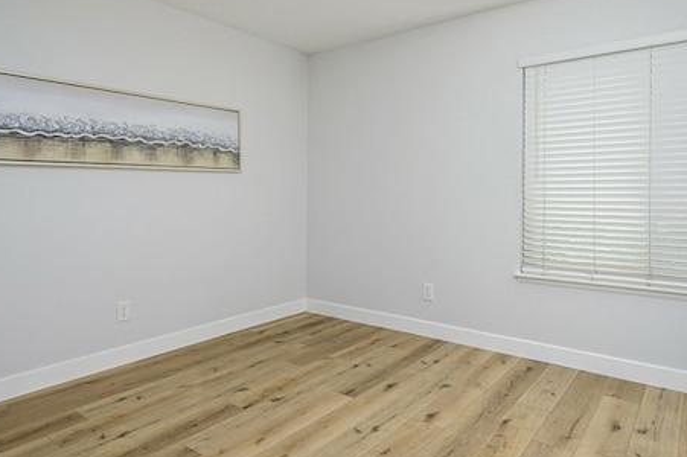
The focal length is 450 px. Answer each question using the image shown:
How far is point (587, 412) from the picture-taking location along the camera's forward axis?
223cm

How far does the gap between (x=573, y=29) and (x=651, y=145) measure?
2.96 feet

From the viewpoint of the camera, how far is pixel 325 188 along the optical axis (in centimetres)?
426

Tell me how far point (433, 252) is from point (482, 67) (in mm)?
1429

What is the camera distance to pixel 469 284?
3.30 meters

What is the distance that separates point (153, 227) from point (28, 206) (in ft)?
2.37

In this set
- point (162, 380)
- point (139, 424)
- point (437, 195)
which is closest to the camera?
point (139, 424)

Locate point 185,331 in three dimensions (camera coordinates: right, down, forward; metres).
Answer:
(-1.16, 0.77, 3.51)

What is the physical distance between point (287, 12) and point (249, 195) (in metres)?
1.47

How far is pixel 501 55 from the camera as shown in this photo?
10.1ft

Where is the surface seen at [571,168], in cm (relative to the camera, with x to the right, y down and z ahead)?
(150, -39, 278)

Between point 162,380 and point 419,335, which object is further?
point 419,335

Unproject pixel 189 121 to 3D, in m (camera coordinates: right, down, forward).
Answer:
(-1.12, -0.80, 3.48)

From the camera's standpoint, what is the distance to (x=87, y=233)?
300 centimetres

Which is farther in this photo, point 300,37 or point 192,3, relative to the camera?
point 300,37

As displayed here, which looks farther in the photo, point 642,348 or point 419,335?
point 419,335

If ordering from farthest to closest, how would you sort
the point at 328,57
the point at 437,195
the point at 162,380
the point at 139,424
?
the point at 328,57 → the point at 437,195 → the point at 162,380 → the point at 139,424

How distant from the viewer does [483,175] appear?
10.4 feet

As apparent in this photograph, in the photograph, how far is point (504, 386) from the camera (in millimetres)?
2591

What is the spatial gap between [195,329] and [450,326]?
6.40 ft

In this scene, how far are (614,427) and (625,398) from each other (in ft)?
1.24

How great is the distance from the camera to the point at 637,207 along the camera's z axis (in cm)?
252

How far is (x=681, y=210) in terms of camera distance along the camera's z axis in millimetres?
2363
